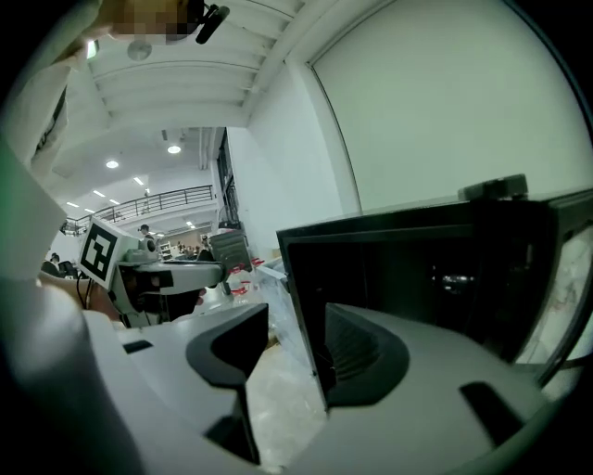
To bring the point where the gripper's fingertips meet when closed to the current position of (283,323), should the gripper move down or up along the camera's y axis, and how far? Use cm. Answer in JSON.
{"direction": "down", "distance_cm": 53.2}

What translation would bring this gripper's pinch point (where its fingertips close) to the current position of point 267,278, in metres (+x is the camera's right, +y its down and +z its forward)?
(-0.176, 0.233, 0.722)

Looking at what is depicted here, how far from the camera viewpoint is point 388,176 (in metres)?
0.766

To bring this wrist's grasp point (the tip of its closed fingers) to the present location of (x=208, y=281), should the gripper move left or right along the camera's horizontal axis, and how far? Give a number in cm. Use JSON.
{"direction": "left", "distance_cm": 12.7}

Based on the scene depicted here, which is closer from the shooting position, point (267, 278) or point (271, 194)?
point (267, 278)

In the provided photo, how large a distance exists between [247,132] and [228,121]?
0.324 metres

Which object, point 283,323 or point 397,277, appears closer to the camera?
point 397,277

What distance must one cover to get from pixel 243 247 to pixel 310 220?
3.941ft

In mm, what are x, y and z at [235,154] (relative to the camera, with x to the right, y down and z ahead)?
(-1159, -1486, 2317)

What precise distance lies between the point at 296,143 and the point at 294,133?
0.361 feet

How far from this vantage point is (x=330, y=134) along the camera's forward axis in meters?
0.886

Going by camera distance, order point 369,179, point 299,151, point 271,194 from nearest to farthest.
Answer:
1. point 369,179
2. point 299,151
3. point 271,194

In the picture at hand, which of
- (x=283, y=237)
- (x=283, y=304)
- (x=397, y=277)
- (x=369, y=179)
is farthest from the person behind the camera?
(x=369, y=179)

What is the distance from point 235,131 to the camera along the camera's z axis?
2.129 metres

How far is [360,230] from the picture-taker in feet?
0.566

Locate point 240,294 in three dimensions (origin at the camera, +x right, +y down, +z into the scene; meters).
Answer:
(-0.484, 0.531, 1.089)

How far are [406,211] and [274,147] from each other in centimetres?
153.7

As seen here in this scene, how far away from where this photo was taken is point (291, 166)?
1.198 m

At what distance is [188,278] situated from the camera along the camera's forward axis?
0.564 ft

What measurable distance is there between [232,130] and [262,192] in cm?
182.9

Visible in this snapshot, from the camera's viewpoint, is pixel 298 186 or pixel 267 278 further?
pixel 298 186

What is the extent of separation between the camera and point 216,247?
167.3cm

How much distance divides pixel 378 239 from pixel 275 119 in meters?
1.616

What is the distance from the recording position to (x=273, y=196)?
1.550 m

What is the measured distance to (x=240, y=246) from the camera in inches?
74.36

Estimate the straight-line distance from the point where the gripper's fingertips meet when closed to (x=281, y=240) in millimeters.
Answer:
226

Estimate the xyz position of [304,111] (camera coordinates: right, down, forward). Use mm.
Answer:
(60, -969, 908)
